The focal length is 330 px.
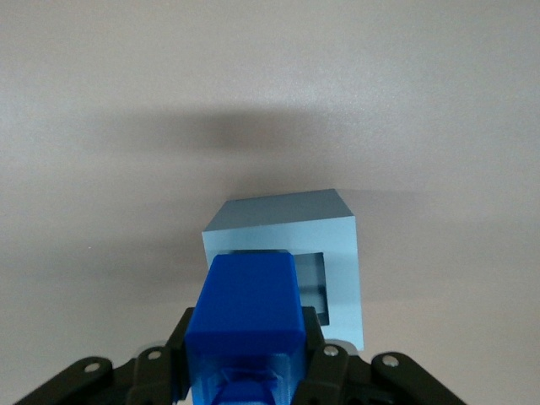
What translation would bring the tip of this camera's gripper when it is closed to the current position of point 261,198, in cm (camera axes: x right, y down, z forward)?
(-0.1, -5.7, 11.2)

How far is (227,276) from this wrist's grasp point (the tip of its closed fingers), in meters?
0.022

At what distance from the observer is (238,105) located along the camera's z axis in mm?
256

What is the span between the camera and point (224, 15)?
242mm

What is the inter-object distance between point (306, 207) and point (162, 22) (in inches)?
7.01

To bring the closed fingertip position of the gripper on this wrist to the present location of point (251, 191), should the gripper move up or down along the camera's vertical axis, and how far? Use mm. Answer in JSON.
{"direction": "up", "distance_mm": 63}

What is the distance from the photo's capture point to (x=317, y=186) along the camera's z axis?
0.269 m

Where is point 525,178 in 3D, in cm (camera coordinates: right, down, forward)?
(20.5, -2.0, 26.3)

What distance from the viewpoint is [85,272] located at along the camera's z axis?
11.56 inches

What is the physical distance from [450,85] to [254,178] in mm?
169

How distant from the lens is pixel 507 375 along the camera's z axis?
305 millimetres

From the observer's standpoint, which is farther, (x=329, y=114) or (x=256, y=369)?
(x=329, y=114)

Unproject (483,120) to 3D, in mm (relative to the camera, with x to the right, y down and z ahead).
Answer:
(165, -65, 253)

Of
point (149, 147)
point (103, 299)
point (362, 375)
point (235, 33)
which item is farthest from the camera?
point (103, 299)

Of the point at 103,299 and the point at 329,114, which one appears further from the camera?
the point at 103,299

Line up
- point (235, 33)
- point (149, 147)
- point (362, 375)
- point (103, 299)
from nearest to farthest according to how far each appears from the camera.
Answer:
point (362, 375), point (235, 33), point (149, 147), point (103, 299)

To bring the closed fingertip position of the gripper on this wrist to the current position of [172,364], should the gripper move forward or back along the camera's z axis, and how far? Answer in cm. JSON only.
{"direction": "back", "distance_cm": 4.8}

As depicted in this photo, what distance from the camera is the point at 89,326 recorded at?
0.307 metres

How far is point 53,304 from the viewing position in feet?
0.992

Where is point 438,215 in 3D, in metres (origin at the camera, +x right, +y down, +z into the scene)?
(0.138, 0.011, 0.272)

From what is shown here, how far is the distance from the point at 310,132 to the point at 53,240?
245 mm

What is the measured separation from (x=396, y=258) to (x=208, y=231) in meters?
0.171

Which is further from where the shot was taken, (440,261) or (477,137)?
(440,261)

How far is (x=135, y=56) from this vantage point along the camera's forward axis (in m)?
0.250

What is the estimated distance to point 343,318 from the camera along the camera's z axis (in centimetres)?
20.7

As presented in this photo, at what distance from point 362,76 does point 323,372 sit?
22.0cm
